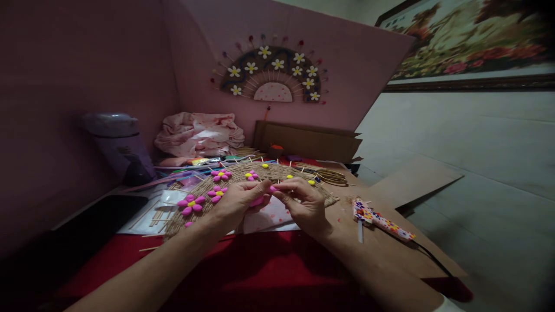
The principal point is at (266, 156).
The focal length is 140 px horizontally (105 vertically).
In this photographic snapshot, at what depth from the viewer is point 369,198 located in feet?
4.654

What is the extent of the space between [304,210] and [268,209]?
0.355 ft

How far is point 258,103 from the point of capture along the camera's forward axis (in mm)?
531

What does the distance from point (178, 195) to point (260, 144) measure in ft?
1.362

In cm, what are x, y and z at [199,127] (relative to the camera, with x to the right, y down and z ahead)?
(-22.6, -13.1, 45.8)

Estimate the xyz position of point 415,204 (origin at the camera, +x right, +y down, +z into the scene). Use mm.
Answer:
(1210, 512, 1100)

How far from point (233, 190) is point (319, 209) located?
143 mm

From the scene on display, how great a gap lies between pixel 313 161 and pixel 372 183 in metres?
1.231

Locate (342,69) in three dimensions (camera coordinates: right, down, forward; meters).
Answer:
(0.269, -0.407, 0.477)

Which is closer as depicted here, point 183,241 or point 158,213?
point 183,241

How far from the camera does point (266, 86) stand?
1.582 ft

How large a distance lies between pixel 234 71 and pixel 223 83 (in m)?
0.059

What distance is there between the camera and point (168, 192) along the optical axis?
318mm

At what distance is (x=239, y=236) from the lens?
254 millimetres

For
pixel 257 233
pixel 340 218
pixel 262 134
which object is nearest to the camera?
pixel 257 233

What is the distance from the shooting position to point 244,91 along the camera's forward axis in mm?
500

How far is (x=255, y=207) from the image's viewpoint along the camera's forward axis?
0.232m

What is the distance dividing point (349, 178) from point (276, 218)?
0.379 m

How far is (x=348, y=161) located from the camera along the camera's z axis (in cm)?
69.2

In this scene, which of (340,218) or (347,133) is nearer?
(340,218)

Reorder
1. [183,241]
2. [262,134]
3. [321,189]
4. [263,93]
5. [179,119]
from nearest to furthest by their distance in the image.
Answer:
1. [183,241]
2. [321,189]
3. [179,119]
4. [263,93]
5. [262,134]

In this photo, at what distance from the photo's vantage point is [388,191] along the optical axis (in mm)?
1262

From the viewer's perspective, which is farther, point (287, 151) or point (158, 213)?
point (287, 151)
